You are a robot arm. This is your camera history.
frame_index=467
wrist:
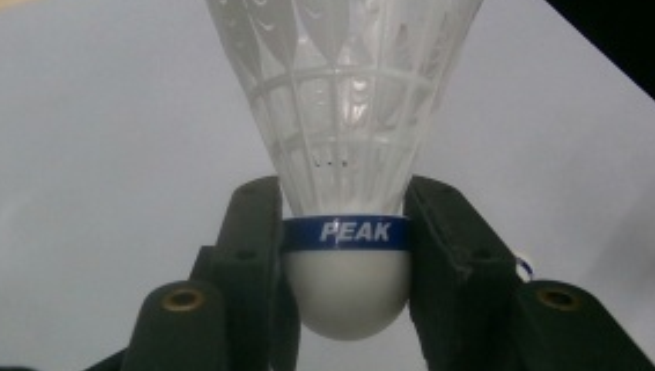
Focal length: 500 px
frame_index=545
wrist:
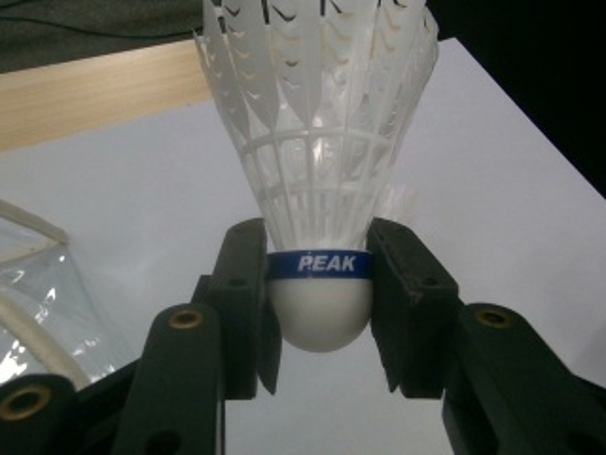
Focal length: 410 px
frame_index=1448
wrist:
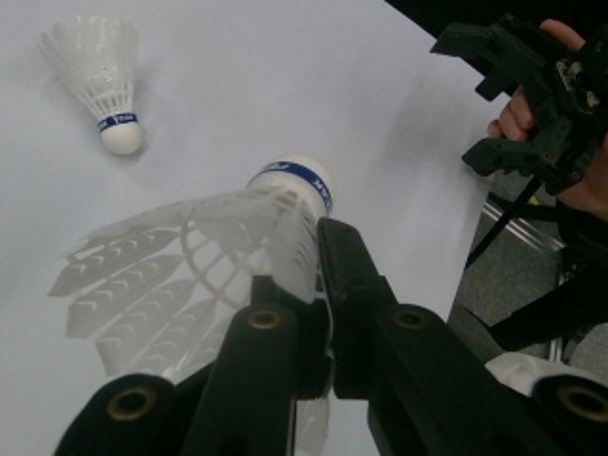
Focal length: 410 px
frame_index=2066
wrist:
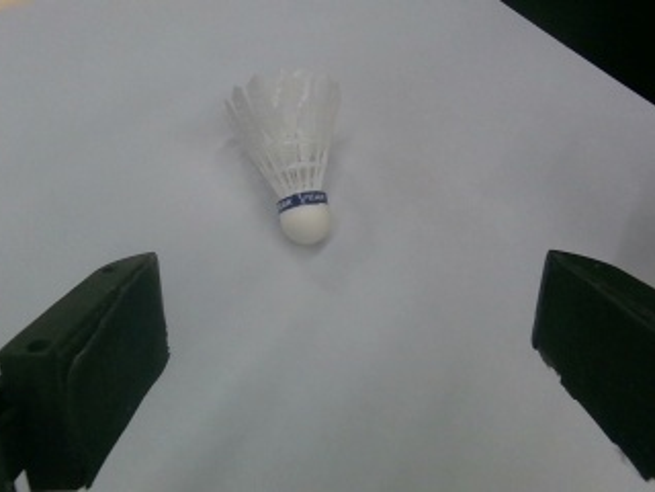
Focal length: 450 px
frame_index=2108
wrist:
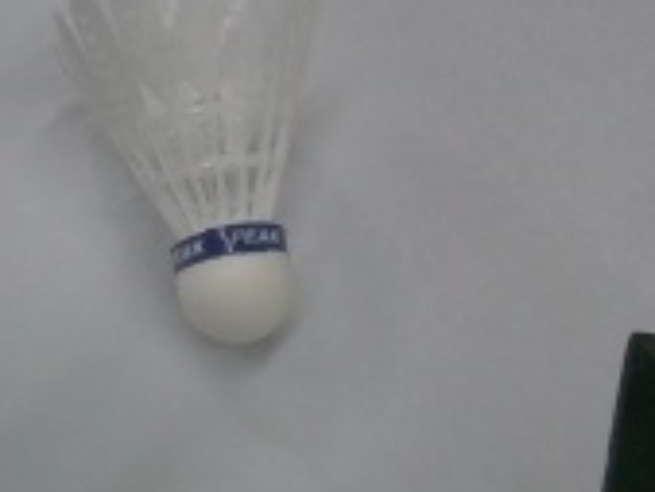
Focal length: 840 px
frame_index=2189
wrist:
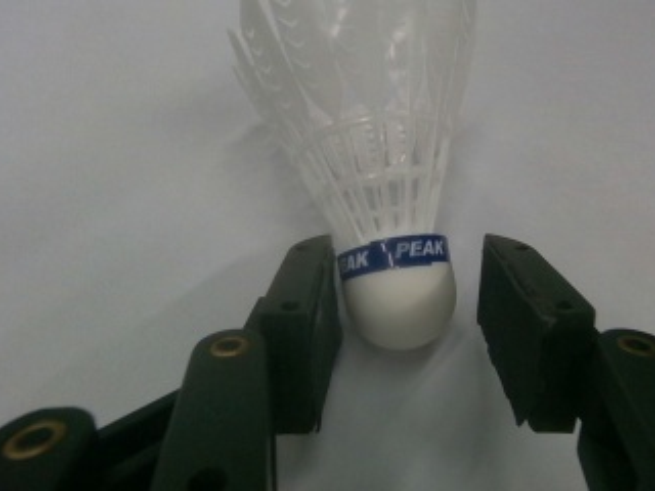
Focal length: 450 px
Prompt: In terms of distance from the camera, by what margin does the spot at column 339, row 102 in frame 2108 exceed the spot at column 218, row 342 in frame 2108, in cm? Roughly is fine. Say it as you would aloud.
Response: six centimetres

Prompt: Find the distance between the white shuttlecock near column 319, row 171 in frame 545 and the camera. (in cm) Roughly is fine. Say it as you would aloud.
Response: nine centimetres

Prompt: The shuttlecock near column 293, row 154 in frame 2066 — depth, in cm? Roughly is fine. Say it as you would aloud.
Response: twenty-two centimetres

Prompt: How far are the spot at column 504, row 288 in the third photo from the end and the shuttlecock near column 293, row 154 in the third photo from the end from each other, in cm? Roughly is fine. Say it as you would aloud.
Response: fourteen centimetres

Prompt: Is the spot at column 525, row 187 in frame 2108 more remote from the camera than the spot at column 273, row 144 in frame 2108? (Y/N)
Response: Y

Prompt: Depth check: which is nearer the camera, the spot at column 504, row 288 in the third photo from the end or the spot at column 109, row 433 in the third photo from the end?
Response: the spot at column 109, row 433 in the third photo from the end

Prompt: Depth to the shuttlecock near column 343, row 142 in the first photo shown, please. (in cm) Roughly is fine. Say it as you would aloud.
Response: nine centimetres

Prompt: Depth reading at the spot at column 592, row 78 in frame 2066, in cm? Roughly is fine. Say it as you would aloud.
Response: thirty-nine centimetres

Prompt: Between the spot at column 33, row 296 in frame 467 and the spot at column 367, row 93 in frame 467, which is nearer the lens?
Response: the spot at column 367, row 93 in frame 467

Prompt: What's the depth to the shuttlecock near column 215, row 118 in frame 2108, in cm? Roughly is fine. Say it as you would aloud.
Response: eighteen centimetres

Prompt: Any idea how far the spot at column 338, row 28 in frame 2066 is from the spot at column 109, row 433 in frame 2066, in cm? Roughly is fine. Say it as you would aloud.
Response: thirty-three centimetres

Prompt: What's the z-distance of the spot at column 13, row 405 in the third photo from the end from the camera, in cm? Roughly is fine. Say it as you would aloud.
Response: six centimetres

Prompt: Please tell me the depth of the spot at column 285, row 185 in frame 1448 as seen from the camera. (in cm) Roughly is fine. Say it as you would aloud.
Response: fifteen centimetres

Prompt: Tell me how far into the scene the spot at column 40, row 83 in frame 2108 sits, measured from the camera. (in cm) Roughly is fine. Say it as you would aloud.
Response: twenty-one centimetres

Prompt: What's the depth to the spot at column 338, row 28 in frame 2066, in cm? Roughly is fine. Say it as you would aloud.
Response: thirty-three centimetres

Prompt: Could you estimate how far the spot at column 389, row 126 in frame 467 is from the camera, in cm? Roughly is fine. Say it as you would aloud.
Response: nine centimetres

